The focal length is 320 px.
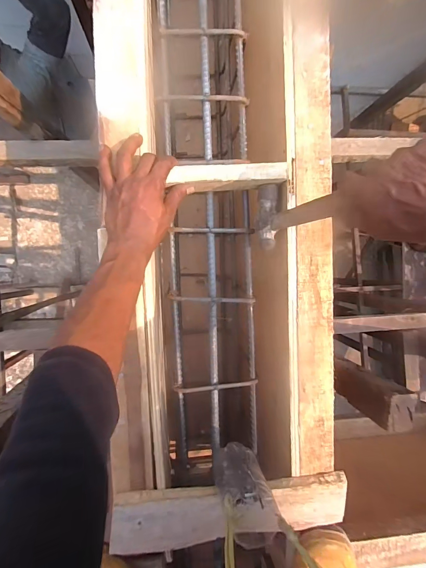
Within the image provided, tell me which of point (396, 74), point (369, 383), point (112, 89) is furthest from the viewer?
point (396, 74)

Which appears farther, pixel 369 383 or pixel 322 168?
pixel 369 383

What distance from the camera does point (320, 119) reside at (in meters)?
0.475

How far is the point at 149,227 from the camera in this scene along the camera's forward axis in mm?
411

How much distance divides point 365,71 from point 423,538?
226.2 cm

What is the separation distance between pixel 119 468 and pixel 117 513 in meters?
0.056

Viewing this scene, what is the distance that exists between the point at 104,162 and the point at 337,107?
203.8 cm

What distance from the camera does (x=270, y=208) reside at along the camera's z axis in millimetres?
482

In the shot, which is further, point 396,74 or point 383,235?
point 396,74

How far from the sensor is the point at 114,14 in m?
0.435

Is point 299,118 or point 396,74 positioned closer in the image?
point 299,118

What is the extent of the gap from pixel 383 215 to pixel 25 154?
854 mm

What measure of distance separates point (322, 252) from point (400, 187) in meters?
0.181

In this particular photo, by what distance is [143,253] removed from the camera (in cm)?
39.8

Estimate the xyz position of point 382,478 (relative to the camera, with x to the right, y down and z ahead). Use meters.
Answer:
(0.447, 0.516, 0.855)

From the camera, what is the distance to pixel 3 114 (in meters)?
0.651

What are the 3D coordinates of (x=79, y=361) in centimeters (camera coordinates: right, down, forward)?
(-11.2, 6.5, 26.8)

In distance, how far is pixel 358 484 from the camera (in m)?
0.885

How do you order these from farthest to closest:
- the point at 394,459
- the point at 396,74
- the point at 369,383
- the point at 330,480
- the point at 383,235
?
the point at 396,74
the point at 394,459
the point at 369,383
the point at 330,480
the point at 383,235

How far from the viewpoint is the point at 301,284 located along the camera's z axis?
1.592 feet

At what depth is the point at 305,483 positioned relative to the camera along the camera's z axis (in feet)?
1.602

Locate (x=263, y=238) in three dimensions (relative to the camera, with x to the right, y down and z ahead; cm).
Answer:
(7.7, -6.8, 48.4)

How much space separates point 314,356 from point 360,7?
2.047m
